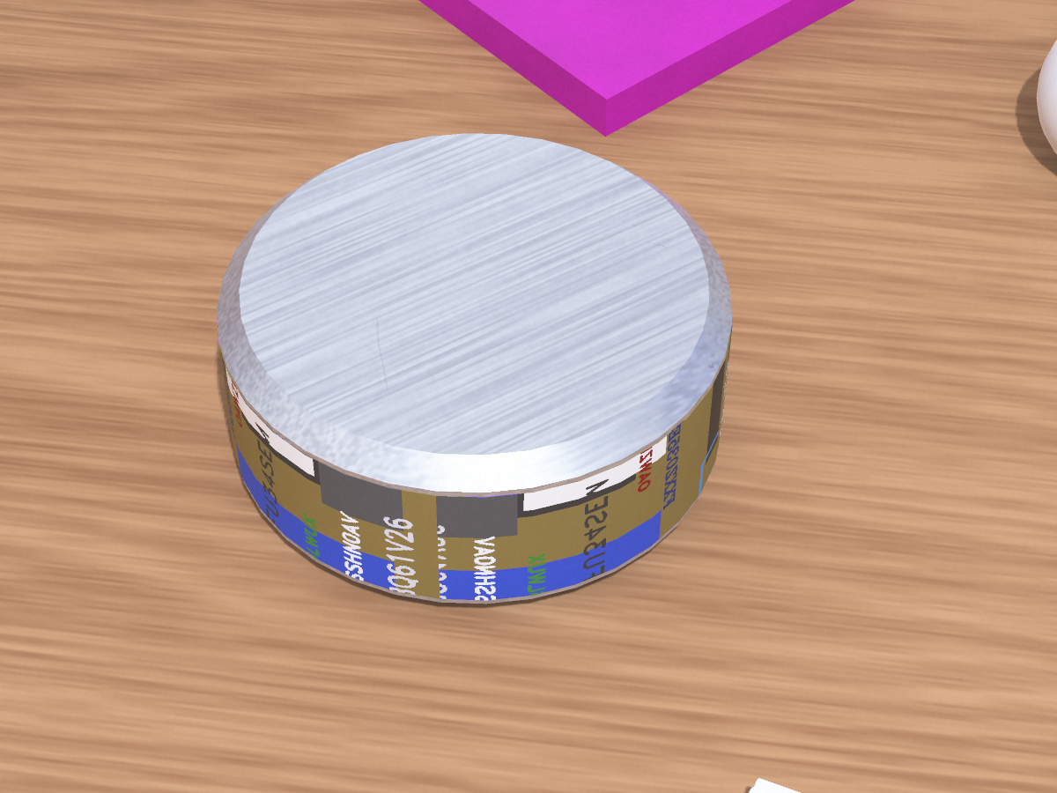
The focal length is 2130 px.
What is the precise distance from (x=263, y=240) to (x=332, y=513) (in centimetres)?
5.1

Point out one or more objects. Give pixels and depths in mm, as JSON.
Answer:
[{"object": "can", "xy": [475, 366], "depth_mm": 335}]

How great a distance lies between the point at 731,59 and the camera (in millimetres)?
444

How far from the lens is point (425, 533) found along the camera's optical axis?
330 millimetres

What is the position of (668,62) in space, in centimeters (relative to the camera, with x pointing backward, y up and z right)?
(-43.2, 6.8, 2.9)

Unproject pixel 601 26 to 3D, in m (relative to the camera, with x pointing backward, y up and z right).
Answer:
(-0.440, 0.076, 0.015)

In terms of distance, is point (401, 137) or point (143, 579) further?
point (401, 137)

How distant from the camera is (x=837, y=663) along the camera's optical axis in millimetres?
339

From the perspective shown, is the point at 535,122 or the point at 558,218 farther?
the point at 535,122

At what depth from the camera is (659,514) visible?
0.345 m

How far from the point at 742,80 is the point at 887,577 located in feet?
0.438

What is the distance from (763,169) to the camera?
423 mm

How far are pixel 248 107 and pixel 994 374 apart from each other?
161 millimetres

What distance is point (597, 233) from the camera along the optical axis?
14.07 inches

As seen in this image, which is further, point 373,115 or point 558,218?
point 373,115

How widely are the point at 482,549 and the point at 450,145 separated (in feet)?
0.261

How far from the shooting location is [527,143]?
1.226ft

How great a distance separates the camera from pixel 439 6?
0.457m
